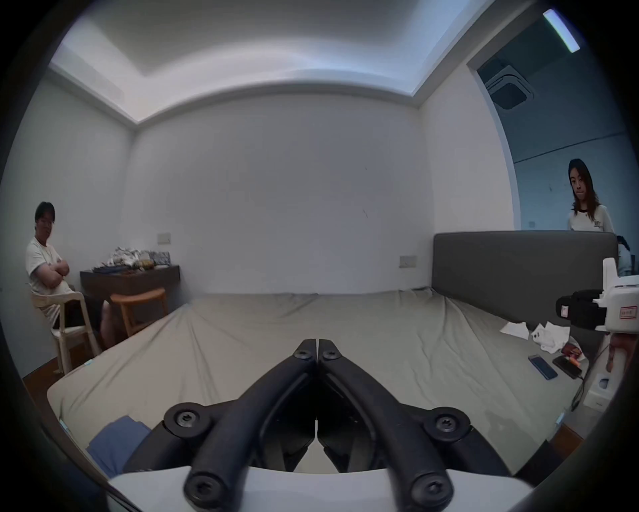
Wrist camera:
### Would the surface at (x=367, y=301) be farther from the viewpoint than the surface at (x=416, y=209)?
no

### Say the depth of the surface at (x=168, y=219). No need to be exact.
1.4 meters

### i need the depth for the surface at (x=280, y=219)
No need to be exact.
1.4 meters

